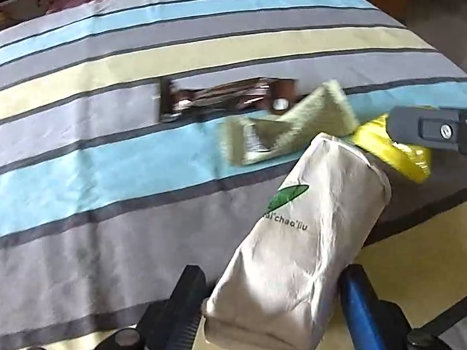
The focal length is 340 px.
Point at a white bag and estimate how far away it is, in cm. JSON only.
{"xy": [271, 301], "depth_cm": 9.3}
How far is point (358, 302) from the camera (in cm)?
9.1
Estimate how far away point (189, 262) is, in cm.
13.1
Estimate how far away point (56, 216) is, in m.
0.136
